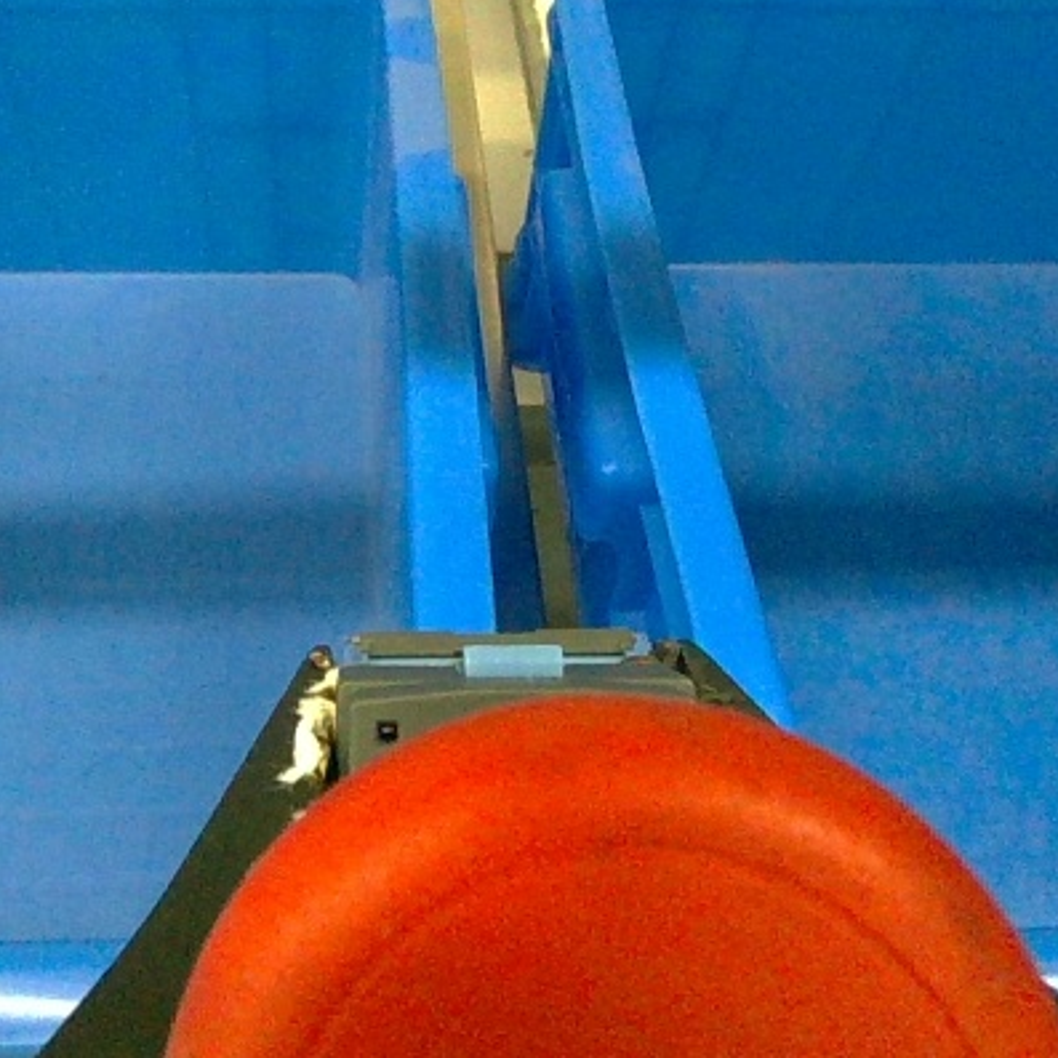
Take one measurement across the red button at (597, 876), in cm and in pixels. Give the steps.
Physical size ~ 4.6 cm
Edge pixels: (246, 876), (976, 876)
Size in pixels = 976 - 246 = 730 px
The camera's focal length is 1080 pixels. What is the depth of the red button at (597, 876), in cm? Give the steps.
Distance = focal length * physical size / size in pixels = 1080 * 4.6 / 730 = 6.8 cm
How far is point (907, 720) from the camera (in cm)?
36.7
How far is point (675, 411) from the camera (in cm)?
23.2
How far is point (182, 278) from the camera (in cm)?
46.1
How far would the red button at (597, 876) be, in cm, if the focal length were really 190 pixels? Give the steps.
Distance = focal length * physical size / size in pixels = 190 * 4.6 / 730 = 1.2 cm
